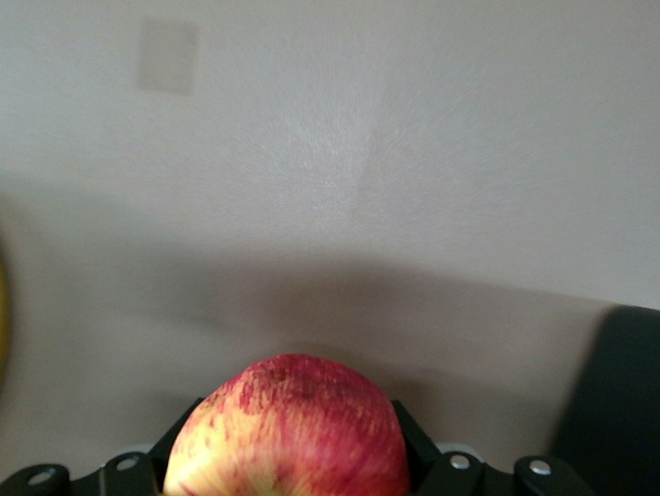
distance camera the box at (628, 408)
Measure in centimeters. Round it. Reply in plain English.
The range from the camera to the box at (628, 408) is 18 centimeters.
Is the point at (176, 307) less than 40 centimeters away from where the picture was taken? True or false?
true
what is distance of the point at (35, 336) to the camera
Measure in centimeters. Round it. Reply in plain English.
Measured from the camera, the point at (35, 336) is 19 centimeters away.
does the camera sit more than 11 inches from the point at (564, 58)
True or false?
false
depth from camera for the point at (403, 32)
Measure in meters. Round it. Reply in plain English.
The z-distance from the camera to the point at (403, 32) is 0.18 meters.
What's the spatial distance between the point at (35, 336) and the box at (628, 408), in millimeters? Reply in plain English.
The box at (628, 408) lies at a distance from the point at (35, 336) of about 267 millimeters.
